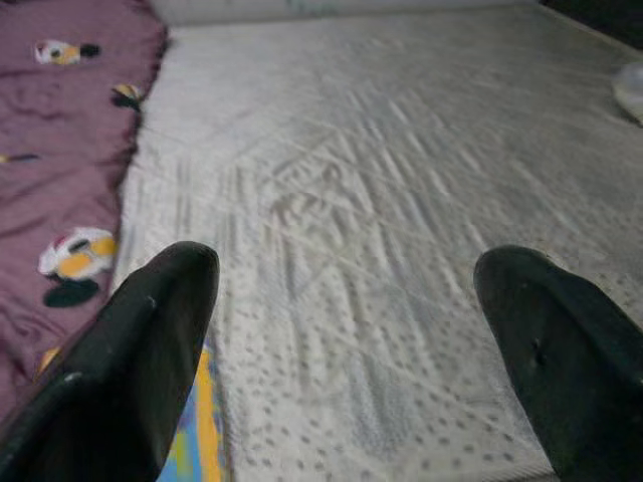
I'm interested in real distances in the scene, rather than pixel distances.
A straight line from pixel (x=368, y=378) to pixel (x=156, y=196) would be 434 millimetres long.
Between pixel (x=517, y=70) and pixel (x=246, y=257), the greater distance from the camera belongs to pixel (x=517, y=70).
The camera is separated from pixel (x=64, y=183) by 619 millimetres.
Taking depth into account, pixel (x=64, y=183) and pixel (x=273, y=318) are 407 millimetres apart.
Relative to pixel (x=374, y=400), pixel (x=273, y=318) is further back by 70 millimetres.
The 3D distance between pixel (x=246, y=257) and pixel (x=517, y=70) comes to 837 millimetres.
